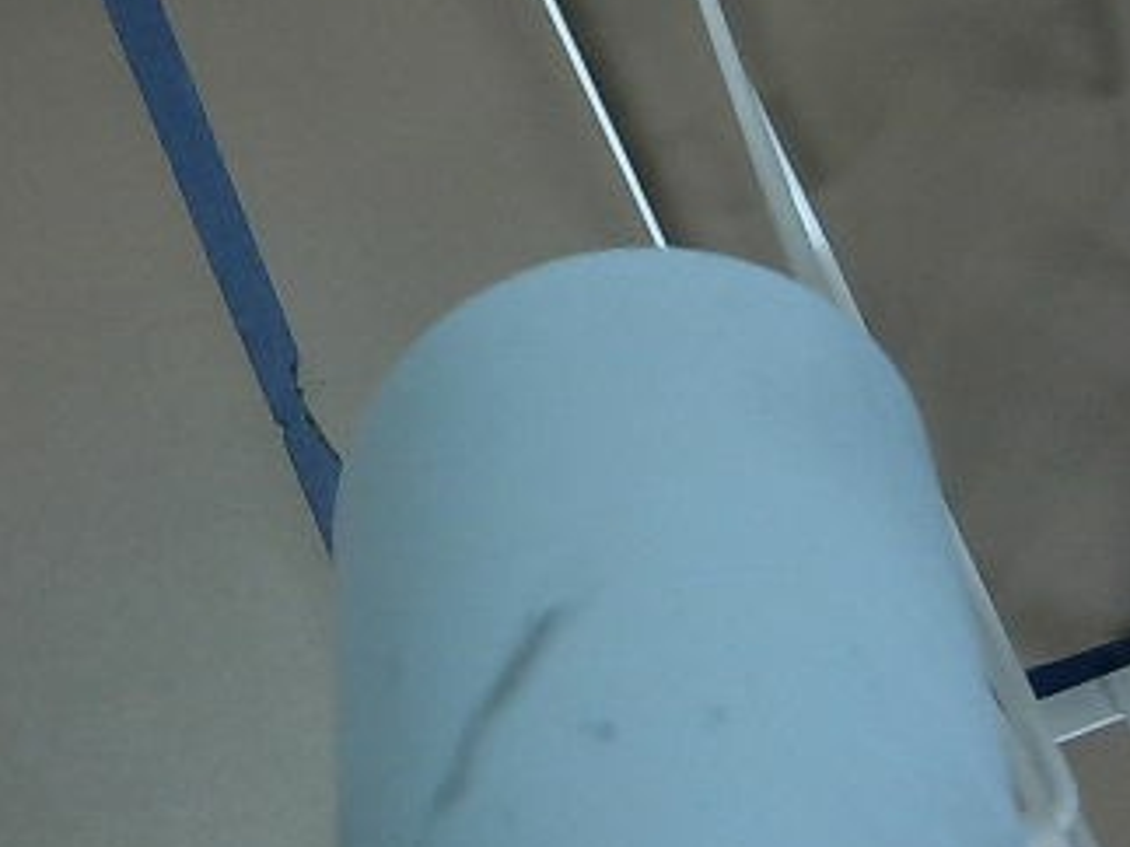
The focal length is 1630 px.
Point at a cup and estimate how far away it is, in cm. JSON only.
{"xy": [669, 715], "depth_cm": 13.8}
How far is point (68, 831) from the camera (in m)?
0.381
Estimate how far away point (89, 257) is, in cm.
32.0
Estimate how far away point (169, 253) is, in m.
0.321
